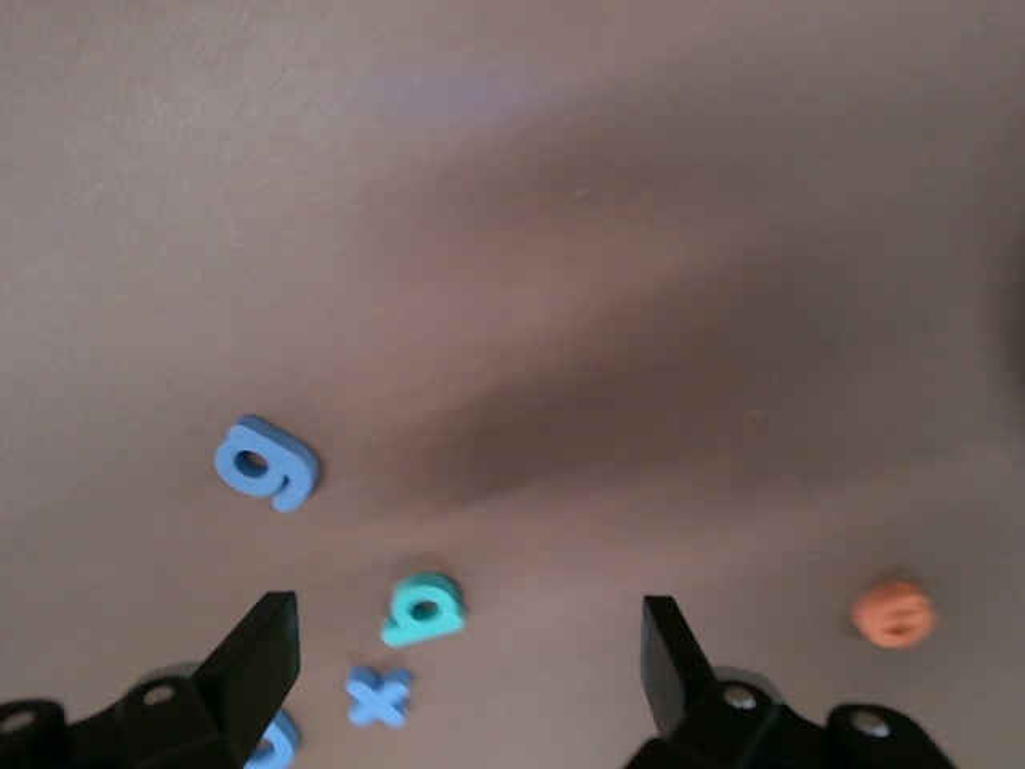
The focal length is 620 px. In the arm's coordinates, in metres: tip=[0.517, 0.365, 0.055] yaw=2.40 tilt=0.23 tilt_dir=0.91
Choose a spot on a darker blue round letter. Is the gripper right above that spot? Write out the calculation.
Darker blue round letter: at (268, 463)
Spot straight below the gripper: (480, 491)
Gap right in the picture ≈ -0.071 m
Gap up in the picture ≈ 0.017 m
Picture right, in the arm's axes = (cos(yaw), sin(yaw)) = (cos(2.40), sin(2.40)) = (-0.737, 0.675)
Picture up, in the arm's axes = (-sin(yaw), cos(yaw)) = (-0.675, -0.737)
Move = gap right × picture right + gap up × picture up = -0.071 × (-0.737, 0.675) + 0.017 × (-0.675, -0.737) = (0.041, -0.060) m
New position = tip + move = (0.517, 0.365) + (0.041, -0.060) = (0.558, 0.305) m
Length of the move = √(0.041² + (-0.060)²) = 0.073 m
Lined up (within 0.02 m)? 0.073 ≥ 0.02, so no
